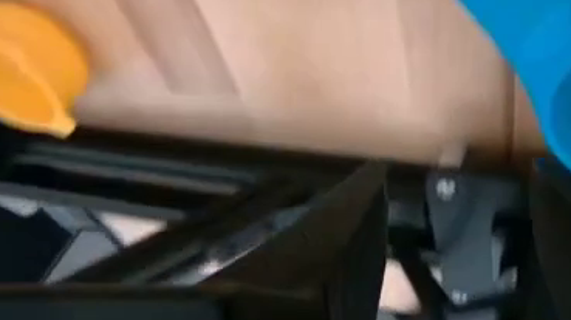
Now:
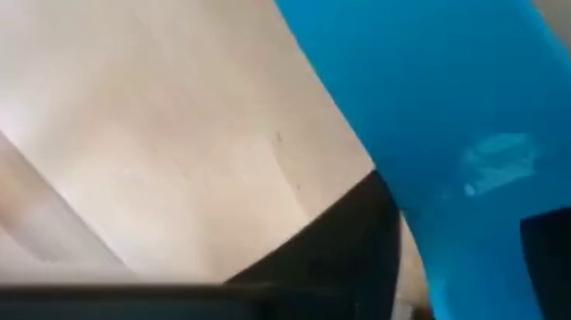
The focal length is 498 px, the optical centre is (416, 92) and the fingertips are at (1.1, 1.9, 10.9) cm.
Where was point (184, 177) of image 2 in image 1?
[318, 17]
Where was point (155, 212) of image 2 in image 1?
[281, 48]
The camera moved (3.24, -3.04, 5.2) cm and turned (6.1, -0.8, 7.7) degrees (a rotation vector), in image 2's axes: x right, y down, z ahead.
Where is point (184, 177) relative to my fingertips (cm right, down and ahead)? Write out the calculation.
Same point in image 1: (318, 17)
Lens distortion: small
Without the rotation = (318, 17) rotated by (-6.1, 0.8, -7.7) degrees = (321, 84)
Parallax in x = 321 - 184 = 137 px
Pixels from centre = 321 - 416 = -95 px
Depth = (focal length × move right - pixels from centre × move ahead) / parallax = (498 × 3.24 - (-95) × 5.2) / 137 = (1613.52 - (-494)) / 137 = 2107.52 / 137 = 15.4 cm
Right of the camera = (x - centre x) × depth / focal length = (184 - 416) × 15.4 / 498 = -7.2 cm
Down from the camera = (y - centre y) × depth / focal length = (177 - 92) × 15.4 / 498 = 2.6 cm
Offset = (right, down, depth) - fingertips = (-7.2, 2.6, 15.4) - (1.1, 1.9, 10.9) = (-8.3, 0.7, 4.5) cm
Between the fingers? no
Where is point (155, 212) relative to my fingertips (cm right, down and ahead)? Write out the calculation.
Same point in image 1: (281, 48)
Lens distortion: small
Without the rotation = (281, 48) rotated by (-6.1, 0.8, -7.7) degrees = (288, 119)
Parallax in x = 288 - 155 = 133 px
Pixels from centre = 288 - 416 = -128 px
Depth = (focal length × move right - pixels from centre × move ahead) / parallax = (498 × 3.24 - (-128) × 5.2) / 133 = (1613.52 - (-665.6)) / 133 = 2279.12 / 133 = 17.1 cm
Right of the camera = (x - centre x) × depth / focal length = (155 - 416) × 17.1 / 498 = -9.0 cm
Down from the camera = (y - centre y) × depth / focal length = (212 - 92) × 17.1 / 498 = 4.1 cm
Offset = (right, down, depth) - fingertips = (-9.0, 4.1, 17.1) - (1.1, 1.9, 10.9) = (-10.1, 2.2, 6.2) cm
Between the fingers? no
